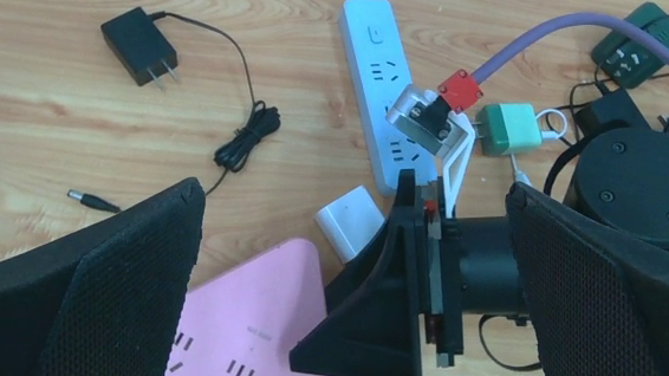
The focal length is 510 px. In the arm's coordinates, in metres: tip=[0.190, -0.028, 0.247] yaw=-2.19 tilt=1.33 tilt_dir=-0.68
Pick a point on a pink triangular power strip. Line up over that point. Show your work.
Pink triangular power strip: at (255, 309)
Where the gripper would land: (279, 285)
Gap right in the image: about -0.012 m
Gap up in the image: about -0.014 m
Image right, in the arm's axes = (cos(yaw), sin(yaw)) = (cos(-2.19), sin(-2.19)) = (-0.580, -0.814)
Image up, in the arm's axes = (-sin(yaw), cos(yaw)) = (0.814, -0.580)
Move = gap right * image right + gap up * image up = -0.012 * (-0.580, -0.814) + (-0.014) * (0.814, -0.580) = (-0.004, 0.018) m
Target = tip + move = (0.190, -0.028) + (-0.004, 0.018) = (0.186, -0.010) m
Distance to move = sqrt((-0.004)^2 + 0.018^2) = 0.018 m
Already lined up (within 0.02 m)? 0.018 < 0.02, so yes
